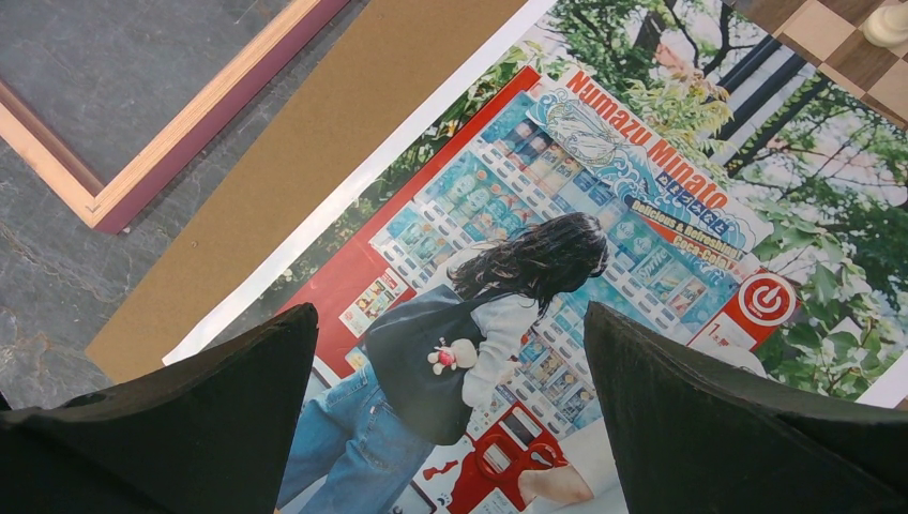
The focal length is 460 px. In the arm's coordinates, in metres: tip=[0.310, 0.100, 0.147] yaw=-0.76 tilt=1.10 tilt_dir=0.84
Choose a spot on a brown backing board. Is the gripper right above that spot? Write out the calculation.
Brown backing board: at (408, 42)
Where the gripper would land: (460, 333)
Gap right in the image ≈ -0.033 m
Gap up in the image ≈ 0.185 m
Image right, in the arm's axes = (cos(yaw), sin(yaw)) = (cos(-0.76), sin(-0.76)) = (0.725, -0.689)
Image up, in the arm's axes = (-sin(yaw), cos(yaw)) = (0.689, 0.725)
Move = gap right · image right + gap up · image up = -0.033 · (0.725, -0.689) + 0.185 · (0.689, 0.725) = (0.104, 0.157) m
Goal = tip + move = (0.310, 0.100) + (0.104, 0.157) = (0.414, 0.257) m
Distance to move = √(0.104² + 0.157²) = 0.188 m
Lined up (within 0.02 m)? 0.188 ≥ 0.02, so no
